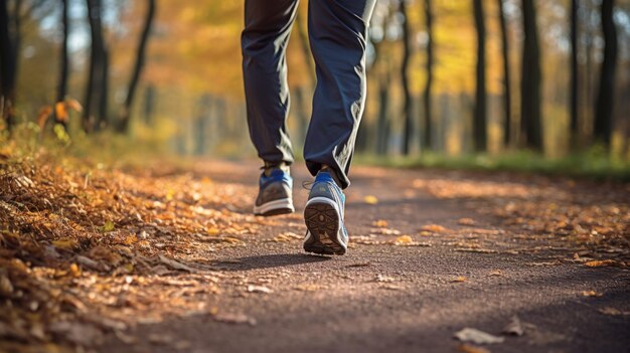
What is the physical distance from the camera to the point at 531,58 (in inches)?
559

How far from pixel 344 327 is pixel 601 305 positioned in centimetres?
99

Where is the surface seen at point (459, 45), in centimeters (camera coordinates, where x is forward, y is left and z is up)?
(2222, -532, 482)

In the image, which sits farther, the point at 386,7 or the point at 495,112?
the point at 495,112

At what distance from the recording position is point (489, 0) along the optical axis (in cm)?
2172

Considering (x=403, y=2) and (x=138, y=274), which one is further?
(x=403, y=2)

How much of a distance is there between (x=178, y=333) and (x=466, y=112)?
31.1 meters

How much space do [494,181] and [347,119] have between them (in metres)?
7.92

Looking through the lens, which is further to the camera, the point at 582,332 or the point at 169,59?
the point at 169,59

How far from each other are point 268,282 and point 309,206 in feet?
1.48

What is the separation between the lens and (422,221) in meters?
4.64

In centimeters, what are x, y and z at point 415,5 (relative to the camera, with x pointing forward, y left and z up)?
(2147, -357, 609)

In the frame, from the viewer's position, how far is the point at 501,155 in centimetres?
1394

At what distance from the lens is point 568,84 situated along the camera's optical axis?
32562 mm

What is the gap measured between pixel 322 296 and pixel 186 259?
2.50ft

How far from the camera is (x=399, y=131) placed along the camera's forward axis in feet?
160

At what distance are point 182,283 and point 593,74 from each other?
31.7 metres

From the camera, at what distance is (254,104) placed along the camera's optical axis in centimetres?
312

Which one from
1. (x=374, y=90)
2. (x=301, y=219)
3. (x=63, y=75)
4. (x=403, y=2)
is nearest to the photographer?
(x=301, y=219)

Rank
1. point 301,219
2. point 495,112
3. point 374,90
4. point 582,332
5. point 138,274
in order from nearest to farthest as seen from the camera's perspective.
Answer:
point 582,332 → point 138,274 → point 301,219 → point 374,90 → point 495,112

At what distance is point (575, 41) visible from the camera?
591 inches

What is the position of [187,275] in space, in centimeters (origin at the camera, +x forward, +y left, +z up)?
(229, 48, -38)

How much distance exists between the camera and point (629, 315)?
2.01 m
